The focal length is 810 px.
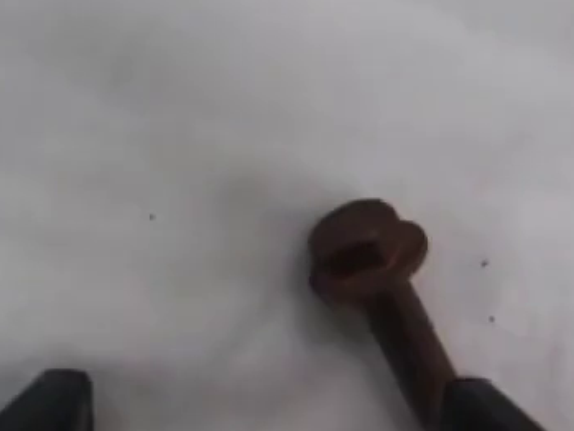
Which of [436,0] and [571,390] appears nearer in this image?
[436,0]

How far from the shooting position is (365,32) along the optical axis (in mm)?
146

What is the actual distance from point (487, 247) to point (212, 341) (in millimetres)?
60

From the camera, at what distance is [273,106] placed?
139 millimetres

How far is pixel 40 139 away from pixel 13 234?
0.015 metres

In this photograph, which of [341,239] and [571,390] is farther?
[571,390]

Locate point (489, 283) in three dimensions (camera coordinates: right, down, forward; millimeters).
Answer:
(40, 14, 163)

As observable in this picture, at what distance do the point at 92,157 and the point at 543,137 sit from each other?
9.2 cm

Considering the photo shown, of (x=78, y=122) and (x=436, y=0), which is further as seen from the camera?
(x=436, y=0)

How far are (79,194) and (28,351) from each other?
25 mm

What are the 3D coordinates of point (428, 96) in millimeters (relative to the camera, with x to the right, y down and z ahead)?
(26, -22, 153)

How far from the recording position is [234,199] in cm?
13.7

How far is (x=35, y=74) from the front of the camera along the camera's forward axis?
0.120m

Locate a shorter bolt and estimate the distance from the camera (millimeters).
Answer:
(385, 285), 139 millimeters

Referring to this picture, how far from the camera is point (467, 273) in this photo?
6.32 inches

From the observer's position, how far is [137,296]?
0.130 metres

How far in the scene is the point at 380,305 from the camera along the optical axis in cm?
14.3

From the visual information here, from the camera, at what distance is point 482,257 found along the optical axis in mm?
162
